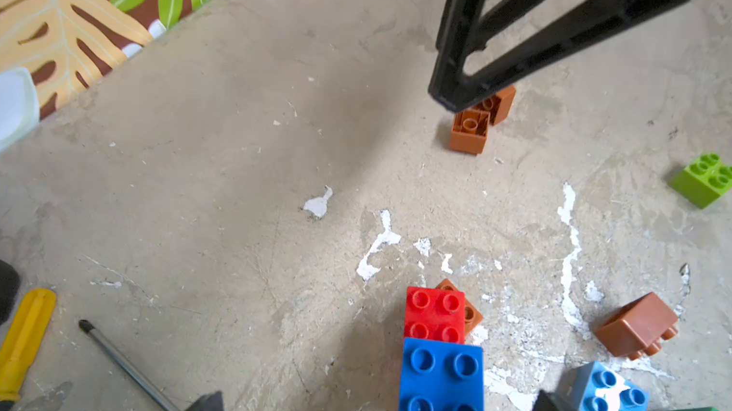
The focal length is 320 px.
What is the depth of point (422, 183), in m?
0.291
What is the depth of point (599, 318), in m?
0.229
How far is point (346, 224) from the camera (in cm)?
27.2
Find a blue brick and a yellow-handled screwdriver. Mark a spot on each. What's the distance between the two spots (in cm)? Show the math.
Blue brick: at (441, 400), depth ≈ 11.8 cm
Yellow-handled screwdriver: at (15, 360), depth ≈ 21.3 cm
Offset across the image ≈ 26.5 cm
Depth offset = 21.3 - 11.8 = 9.5 cm
Straight-line distance = √(offset across the image² + depth offset²) = √(26.5² + 9.5²) = 28.2 cm
